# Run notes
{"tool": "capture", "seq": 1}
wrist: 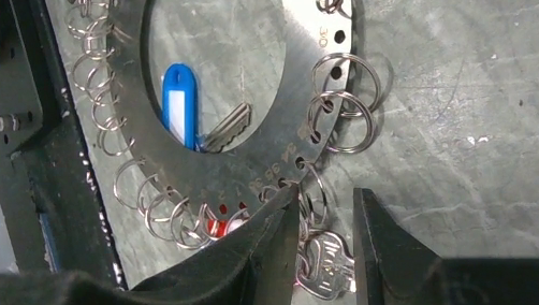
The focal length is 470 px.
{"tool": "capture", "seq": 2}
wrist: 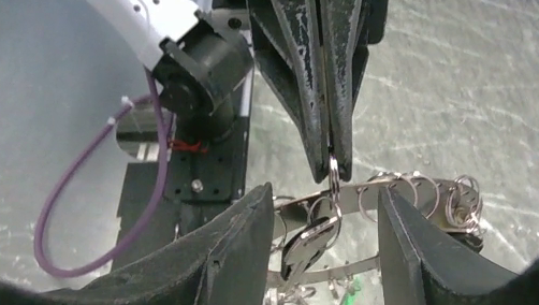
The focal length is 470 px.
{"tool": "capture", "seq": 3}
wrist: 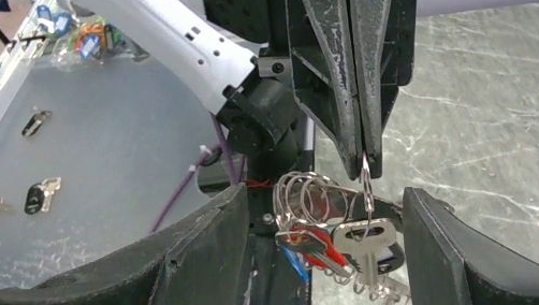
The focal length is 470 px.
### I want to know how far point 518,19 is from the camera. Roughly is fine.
Around 65cm.

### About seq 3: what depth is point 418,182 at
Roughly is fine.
It's roughly 53cm from the lens.

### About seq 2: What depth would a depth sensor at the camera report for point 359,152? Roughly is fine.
Close to 54cm.

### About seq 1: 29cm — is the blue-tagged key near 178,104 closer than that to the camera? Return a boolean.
True

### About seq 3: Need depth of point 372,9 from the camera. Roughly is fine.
It's about 18cm away.

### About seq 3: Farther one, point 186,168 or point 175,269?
It would be point 186,168.

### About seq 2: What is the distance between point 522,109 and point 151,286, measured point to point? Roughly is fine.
The distance is about 61cm.

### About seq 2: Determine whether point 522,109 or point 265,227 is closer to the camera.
Point 265,227, it seems.

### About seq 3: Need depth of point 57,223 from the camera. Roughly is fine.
The camera is 63cm from point 57,223.

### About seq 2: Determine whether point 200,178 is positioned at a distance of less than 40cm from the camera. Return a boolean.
False

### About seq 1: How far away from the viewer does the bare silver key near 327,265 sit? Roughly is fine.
It's roughly 17cm from the lens.

